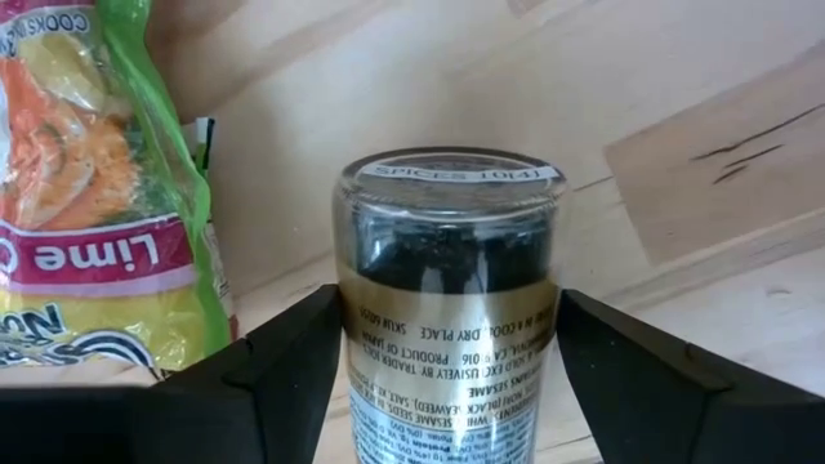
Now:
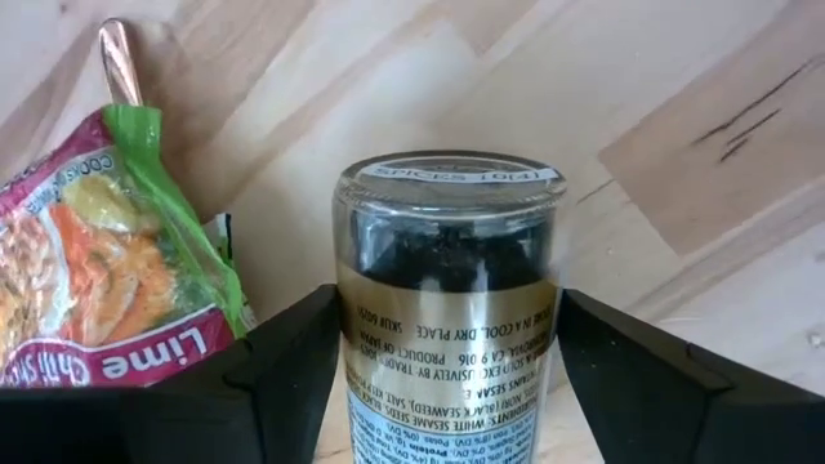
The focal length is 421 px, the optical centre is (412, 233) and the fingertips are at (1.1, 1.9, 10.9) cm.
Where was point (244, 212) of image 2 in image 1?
[229, 124]
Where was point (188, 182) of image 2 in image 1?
[171, 75]
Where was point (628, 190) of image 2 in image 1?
[622, 190]
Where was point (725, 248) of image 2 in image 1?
[695, 264]
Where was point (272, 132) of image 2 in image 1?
[275, 42]
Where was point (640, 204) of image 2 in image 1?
[628, 206]
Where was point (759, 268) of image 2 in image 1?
[721, 289]
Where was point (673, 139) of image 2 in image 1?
[678, 151]
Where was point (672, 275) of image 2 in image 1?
[641, 280]
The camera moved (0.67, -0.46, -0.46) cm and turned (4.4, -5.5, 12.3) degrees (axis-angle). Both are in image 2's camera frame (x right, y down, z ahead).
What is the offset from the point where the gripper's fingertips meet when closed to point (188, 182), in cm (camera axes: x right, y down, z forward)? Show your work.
Same point in image 1: (171, 75)
Lens distortion: small
With the camera's turn undone = (171, 75) rotated by (-4.4, 5.5, -12.3) degrees = (204, 164)
Shift in y = 164 - 182 = -18 px
Pixels from centre = 164 - 233 = -69 px
Depth = (focal length · move down - pixels from centre · move ahead) / shift = (421 · (-0.46) - (-69) · (-0.46)) / (-18) = (-193.66 - 31.74) / (-18) = -225.4 / (-18) = 12.5 cm
Right of the camera = (x - centre x) · depth / focal length = (188 - 412) · 12.5 / 421 = -6.7 cm
Down from the camera = (y - centre y) · depth / focal length = (182 - 233) · 12.5 / 421 = -1.5 cm
Offset = (right, down, depth) - fingertips = (-6.7, -1.5, 12.5) - (1.1, 1.9, 10.9) = (-7.8, -3.4, 1.6) cm
Would closing now pinch that exact spot? no
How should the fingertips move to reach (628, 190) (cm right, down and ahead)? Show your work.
Same point in image 1: (622, 190)
Lens distortion: small
With the camera's turn undone = (622, 190) rotated by (-4.4, 5.5, -12.3) degrees = (661, 171)
Shift in x = 661 - 628 = 33 px
Pixels from centre = 661 - 412 = 249 px
Depth = (focal length · move right - pixels from centre · move ahead) / shift = (421 · 0.67 - 249 · (-0.46)) / 33 = (282.07 - (-114.54)) / 33 = 396.61 / 33 = 12.0 cm
Right of the camera = (x - centre x) · depth / focal length = (628 - 412) · 12.0 / 421 = 6.2 cm
Down from the camera = (y - centre y) · depth / focal length = (190 - 233) · 12.0 / 421 = -1.2 cm
Offset = (right, down, depth) - fingertips = (6.2, -1.2, 12.0) - (1.1, 1.9, 10.9) = (5.1, -3.1, 1.1) cm
Would closing now pinch that exact spot? no
